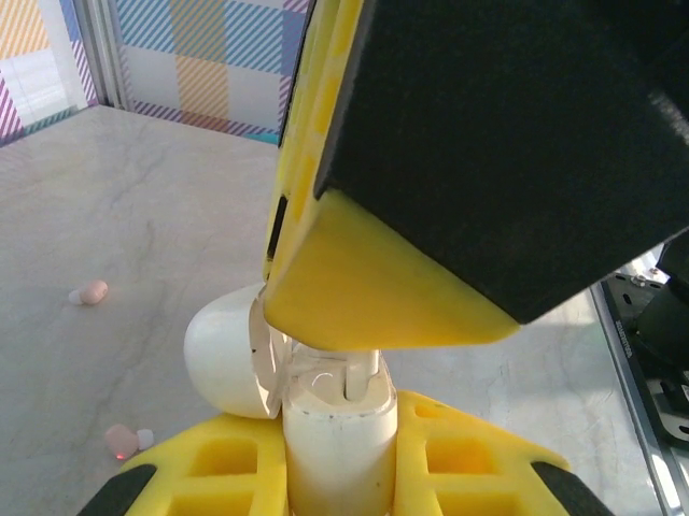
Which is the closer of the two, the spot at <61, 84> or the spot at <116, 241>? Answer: spot at <116, 241>
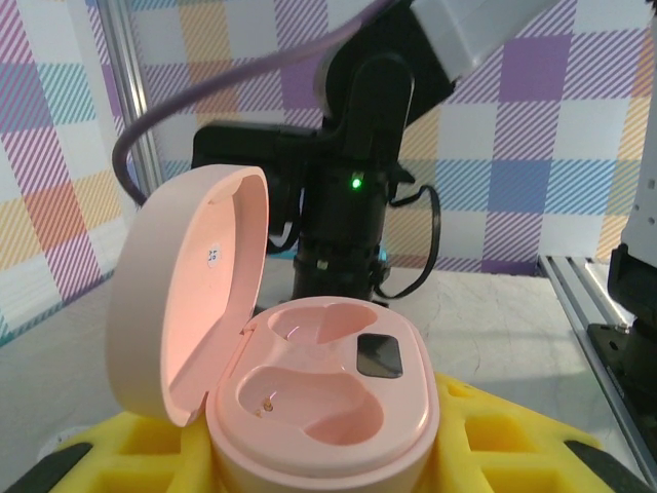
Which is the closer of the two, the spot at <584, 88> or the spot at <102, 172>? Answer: spot at <584, 88>
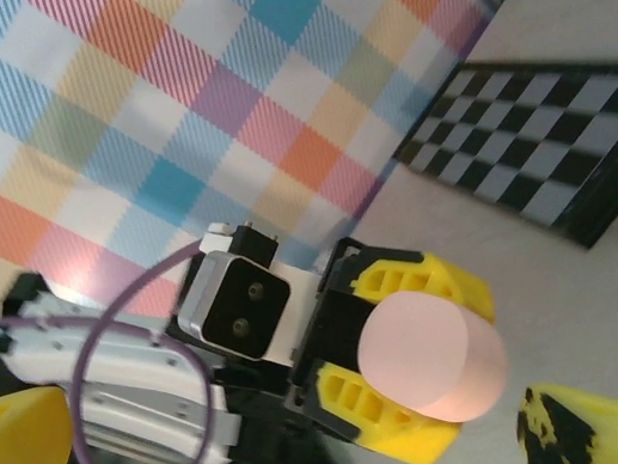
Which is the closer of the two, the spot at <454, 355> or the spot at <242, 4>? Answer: spot at <454, 355>
